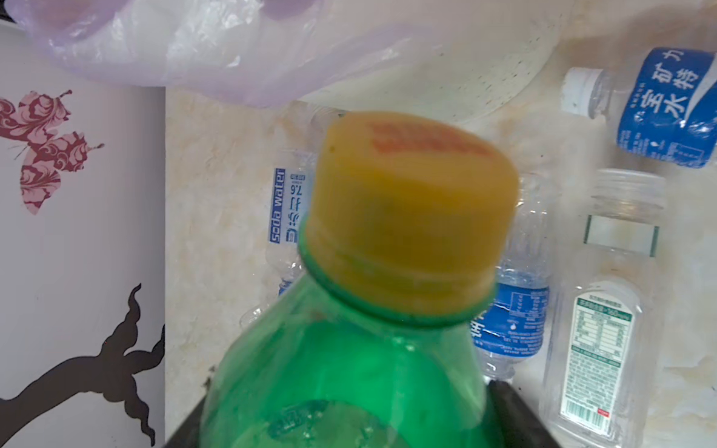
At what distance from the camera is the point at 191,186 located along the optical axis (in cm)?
64.5

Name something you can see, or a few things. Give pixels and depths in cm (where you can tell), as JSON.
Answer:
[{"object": "cream bin", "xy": [484, 36], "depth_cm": 22.7}, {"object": "yellow cap", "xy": [414, 211]}]

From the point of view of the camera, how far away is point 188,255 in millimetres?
650

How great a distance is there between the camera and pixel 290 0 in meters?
0.127

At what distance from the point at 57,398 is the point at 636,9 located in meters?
0.833

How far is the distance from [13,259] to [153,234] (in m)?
0.201

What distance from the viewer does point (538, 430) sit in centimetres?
7.7

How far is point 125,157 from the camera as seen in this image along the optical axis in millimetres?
710

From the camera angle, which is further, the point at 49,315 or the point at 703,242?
the point at 49,315

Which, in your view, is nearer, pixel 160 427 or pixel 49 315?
pixel 49 315

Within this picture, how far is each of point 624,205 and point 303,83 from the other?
0.717 ft

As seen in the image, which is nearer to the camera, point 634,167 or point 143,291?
point 634,167

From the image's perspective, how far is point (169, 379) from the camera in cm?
68.1

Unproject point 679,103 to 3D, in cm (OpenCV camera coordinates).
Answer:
(18.0, -6.4, 22.4)

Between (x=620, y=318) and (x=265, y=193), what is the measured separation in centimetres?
41.0

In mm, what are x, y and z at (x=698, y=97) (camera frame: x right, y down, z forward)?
(187, -66, 219)

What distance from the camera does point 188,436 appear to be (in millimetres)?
78

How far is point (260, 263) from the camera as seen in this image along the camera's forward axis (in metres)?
0.545
